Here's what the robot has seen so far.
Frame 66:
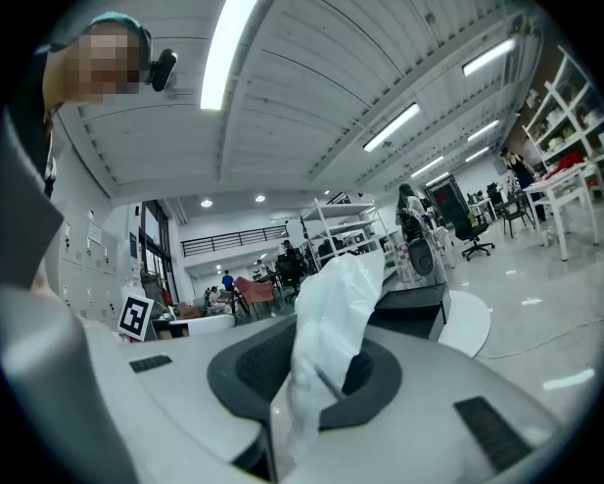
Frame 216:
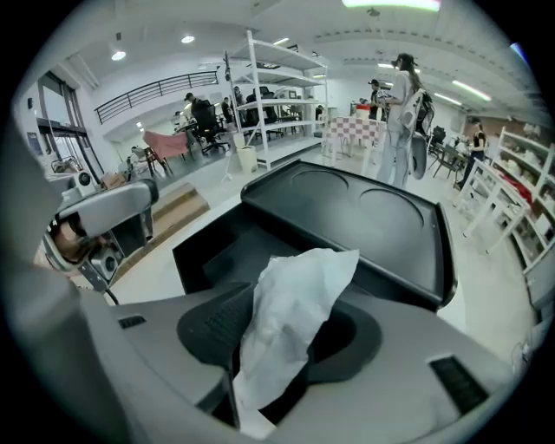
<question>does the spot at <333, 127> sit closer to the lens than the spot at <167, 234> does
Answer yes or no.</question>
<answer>no</answer>
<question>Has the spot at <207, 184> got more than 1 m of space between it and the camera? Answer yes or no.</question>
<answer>yes</answer>
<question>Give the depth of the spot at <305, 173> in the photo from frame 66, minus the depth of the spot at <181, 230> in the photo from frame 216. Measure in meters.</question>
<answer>2.1 m</answer>
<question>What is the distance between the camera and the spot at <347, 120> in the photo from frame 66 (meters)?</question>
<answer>approximately 2.0 m</answer>
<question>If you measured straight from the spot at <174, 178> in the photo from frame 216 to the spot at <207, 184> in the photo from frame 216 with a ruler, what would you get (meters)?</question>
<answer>approximately 0.6 m</answer>
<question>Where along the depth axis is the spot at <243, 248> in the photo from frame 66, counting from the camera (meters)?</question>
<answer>approximately 8.1 m</answer>
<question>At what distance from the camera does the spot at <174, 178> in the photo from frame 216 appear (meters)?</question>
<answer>approximately 1.8 m</answer>
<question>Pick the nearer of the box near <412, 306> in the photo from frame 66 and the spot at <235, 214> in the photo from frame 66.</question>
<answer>the box near <412, 306> in the photo from frame 66</answer>
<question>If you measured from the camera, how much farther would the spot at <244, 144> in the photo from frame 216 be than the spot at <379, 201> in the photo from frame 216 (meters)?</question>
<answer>approximately 1.9 m</answer>
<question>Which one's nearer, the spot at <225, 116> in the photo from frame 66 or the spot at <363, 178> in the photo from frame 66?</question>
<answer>the spot at <225, 116> in the photo from frame 66</answer>
